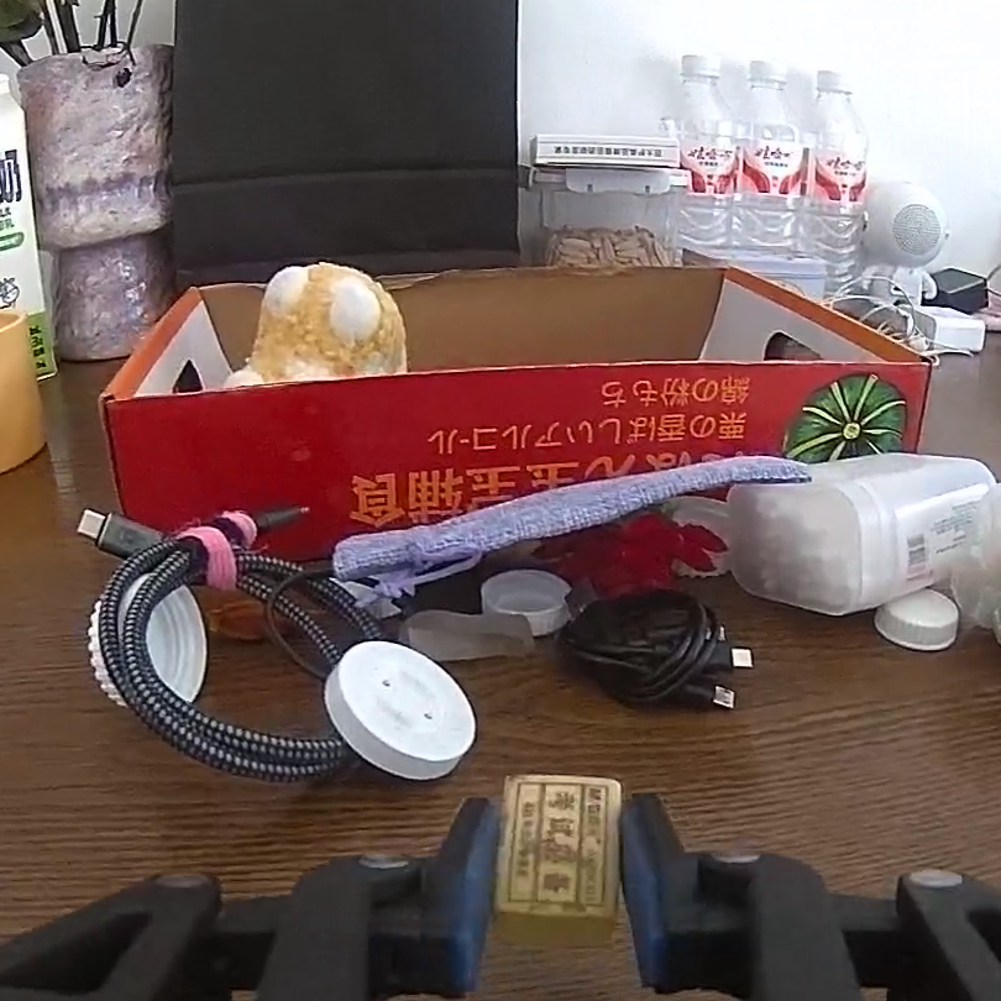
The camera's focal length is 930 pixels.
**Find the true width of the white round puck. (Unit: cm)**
4.0

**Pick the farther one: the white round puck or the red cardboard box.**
red cardboard box

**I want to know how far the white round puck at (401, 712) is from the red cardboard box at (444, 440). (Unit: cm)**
12.9

